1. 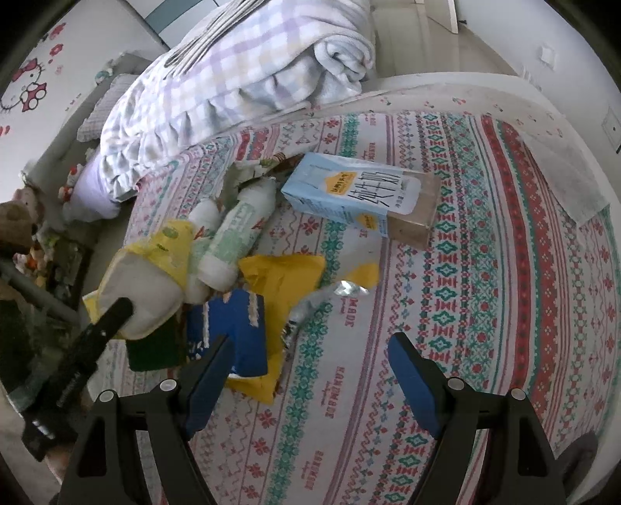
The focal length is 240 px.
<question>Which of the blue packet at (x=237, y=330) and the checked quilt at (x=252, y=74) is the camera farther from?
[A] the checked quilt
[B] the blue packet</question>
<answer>A</answer>
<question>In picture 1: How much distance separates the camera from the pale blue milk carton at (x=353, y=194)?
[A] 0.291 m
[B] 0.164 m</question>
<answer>B</answer>
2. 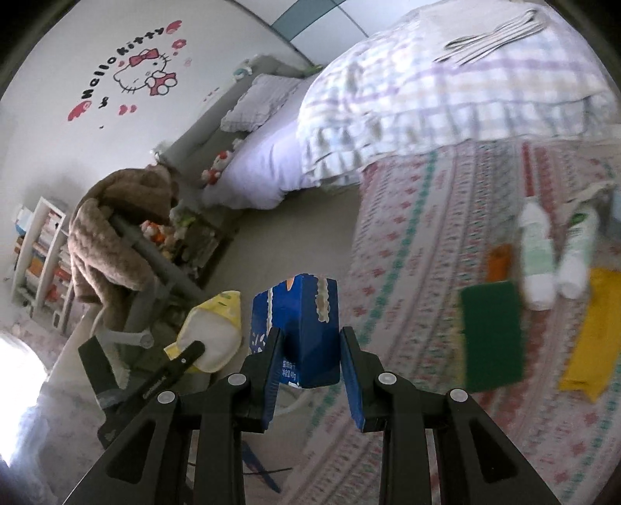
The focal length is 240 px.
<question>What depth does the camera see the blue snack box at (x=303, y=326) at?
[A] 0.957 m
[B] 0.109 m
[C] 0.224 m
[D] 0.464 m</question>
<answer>B</answer>
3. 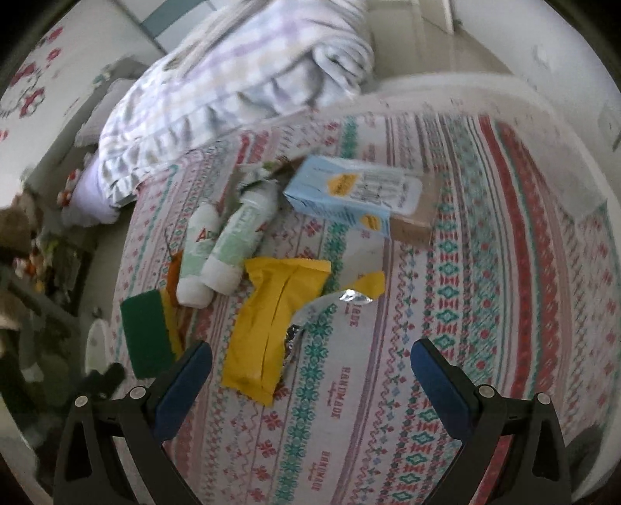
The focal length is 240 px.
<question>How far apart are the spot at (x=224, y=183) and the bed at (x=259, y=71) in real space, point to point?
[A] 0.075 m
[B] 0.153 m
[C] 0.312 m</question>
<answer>B</answer>
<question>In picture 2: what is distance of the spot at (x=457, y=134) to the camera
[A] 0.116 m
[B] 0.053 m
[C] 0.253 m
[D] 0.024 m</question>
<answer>C</answer>
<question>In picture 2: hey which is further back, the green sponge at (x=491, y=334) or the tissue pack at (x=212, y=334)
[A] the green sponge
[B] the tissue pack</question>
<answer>B</answer>
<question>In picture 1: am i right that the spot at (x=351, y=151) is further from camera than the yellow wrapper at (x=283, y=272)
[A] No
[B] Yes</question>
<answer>B</answer>
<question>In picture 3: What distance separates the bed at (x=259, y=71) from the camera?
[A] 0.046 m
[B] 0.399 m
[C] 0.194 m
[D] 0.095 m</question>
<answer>C</answer>
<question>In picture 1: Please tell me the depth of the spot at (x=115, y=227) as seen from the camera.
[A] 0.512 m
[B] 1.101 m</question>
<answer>B</answer>
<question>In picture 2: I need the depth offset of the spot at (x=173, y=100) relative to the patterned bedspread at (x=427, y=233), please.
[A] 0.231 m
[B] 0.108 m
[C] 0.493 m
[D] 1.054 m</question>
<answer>D</answer>
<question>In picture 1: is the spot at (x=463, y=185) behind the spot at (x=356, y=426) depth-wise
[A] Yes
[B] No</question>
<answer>A</answer>
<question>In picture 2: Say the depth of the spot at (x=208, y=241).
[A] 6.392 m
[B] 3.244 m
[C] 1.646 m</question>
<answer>C</answer>
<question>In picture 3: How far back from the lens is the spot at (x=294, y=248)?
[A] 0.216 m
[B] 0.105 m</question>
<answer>A</answer>
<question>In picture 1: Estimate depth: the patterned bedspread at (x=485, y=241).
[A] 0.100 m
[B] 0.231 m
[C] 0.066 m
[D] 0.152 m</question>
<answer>D</answer>
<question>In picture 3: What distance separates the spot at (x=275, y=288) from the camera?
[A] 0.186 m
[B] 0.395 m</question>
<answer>A</answer>
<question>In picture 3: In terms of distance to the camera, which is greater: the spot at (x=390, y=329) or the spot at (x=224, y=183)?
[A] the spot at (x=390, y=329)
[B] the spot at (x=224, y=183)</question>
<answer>B</answer>
